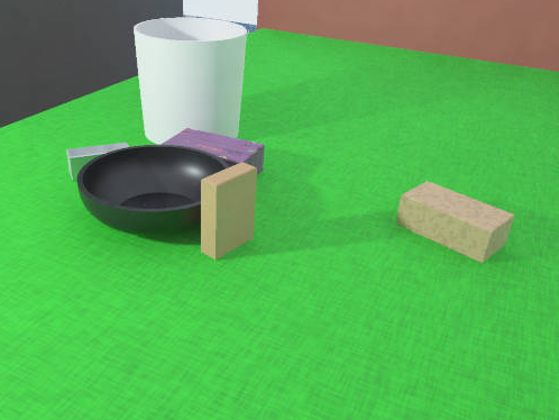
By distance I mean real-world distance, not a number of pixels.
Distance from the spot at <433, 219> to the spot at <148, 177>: 235 millimeters
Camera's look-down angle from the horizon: 29°
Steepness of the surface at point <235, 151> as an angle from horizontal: 0°
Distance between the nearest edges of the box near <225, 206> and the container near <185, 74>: 158 millimeters
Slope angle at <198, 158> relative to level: 83°
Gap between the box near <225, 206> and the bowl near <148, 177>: 6 millimeters
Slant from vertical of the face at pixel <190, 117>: 3°
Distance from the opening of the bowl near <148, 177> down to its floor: 33 millimeters
